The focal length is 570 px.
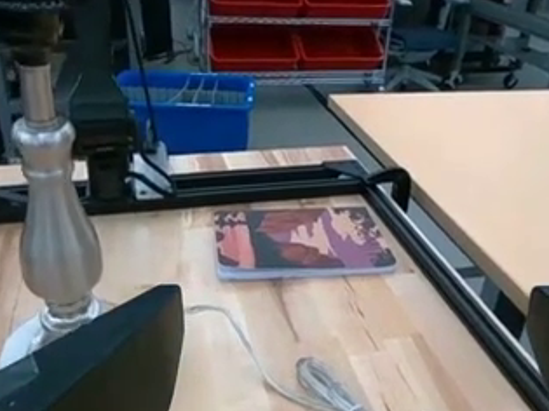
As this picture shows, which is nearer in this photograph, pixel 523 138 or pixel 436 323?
pixel 436 323

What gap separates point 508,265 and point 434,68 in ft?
12.059

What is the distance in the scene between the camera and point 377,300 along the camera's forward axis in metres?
0.618

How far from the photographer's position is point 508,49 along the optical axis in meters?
3.802

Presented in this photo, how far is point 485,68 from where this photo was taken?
411.4 cm

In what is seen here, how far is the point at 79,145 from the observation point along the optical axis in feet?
2.408

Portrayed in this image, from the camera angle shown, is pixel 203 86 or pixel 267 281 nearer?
pixel 267 281

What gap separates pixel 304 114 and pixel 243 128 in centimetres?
129.9

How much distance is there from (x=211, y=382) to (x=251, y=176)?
0.392m

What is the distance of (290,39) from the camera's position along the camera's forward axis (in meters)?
3.483

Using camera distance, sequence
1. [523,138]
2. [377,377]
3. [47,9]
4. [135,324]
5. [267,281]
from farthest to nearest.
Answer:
[523,138] > [267,281] > [377,377] > [47,9] > [135,324]

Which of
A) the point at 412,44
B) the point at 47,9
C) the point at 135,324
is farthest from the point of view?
the point at 412,44

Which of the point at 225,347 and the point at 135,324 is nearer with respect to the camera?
the point at 135,324

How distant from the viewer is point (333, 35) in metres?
3.521

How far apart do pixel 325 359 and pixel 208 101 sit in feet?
6.024

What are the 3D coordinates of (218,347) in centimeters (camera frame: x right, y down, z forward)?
(-5.3, 13.8, 55.1)

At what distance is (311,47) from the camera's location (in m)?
3.542

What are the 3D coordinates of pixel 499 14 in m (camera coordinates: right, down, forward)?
(1.427, -1.209, 3.486)

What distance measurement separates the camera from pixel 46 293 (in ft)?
1.439

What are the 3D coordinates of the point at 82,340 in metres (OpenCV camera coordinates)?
(-0.026, 0.019, 0.079)

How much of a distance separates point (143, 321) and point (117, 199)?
0.706 m

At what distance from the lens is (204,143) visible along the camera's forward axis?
2161 mm

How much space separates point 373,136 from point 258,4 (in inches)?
100.92
